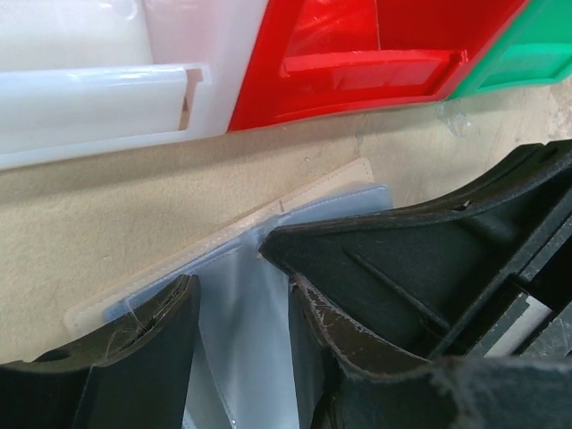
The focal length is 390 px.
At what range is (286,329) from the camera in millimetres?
188

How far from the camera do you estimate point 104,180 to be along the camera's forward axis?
13.7 centimetres

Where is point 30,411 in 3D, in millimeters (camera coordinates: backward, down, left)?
(-42, 23, 30)

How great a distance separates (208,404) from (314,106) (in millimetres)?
135

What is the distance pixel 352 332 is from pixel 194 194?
9.4 cm

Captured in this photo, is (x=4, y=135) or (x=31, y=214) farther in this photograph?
(x=31, y=214)

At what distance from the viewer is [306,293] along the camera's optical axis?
0.384 ft

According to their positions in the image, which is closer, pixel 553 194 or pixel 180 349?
pixel 180 349

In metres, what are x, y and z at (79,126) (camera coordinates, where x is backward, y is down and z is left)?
(-0.099, -0.023, 0.055)

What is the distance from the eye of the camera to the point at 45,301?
129 millimetres

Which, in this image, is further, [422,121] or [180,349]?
[422,121]

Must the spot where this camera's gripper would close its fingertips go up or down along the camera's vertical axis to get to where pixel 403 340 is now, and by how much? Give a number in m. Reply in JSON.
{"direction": "down", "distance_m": 0.024}

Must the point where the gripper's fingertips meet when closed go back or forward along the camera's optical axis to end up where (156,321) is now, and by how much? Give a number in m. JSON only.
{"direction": "back", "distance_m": 0.055}

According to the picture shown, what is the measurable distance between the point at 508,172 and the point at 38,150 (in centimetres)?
16.4

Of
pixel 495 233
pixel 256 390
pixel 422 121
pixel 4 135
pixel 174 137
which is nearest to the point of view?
pixel 4 135

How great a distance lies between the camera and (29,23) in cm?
11.8

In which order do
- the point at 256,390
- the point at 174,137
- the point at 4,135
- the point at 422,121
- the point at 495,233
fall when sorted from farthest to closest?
1. the point at 422,121
2. the point at 256,390
3. the point at 495,233
4. the point at 174,137
5. the point at 4,135

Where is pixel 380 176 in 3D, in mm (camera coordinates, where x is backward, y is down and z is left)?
(-218, -21, -52)

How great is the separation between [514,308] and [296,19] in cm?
11.3

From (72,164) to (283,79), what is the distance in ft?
0.26

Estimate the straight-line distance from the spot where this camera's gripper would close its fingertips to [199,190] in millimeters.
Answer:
43

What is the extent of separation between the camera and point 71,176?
0.13 metres

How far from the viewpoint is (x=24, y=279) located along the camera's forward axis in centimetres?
12.5

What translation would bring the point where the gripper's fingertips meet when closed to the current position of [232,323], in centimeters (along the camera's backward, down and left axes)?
(-2.5, 2.3, 0.7)

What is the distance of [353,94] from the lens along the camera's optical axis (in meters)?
0.15

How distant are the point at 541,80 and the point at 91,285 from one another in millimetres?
269

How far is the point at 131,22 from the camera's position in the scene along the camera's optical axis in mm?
135
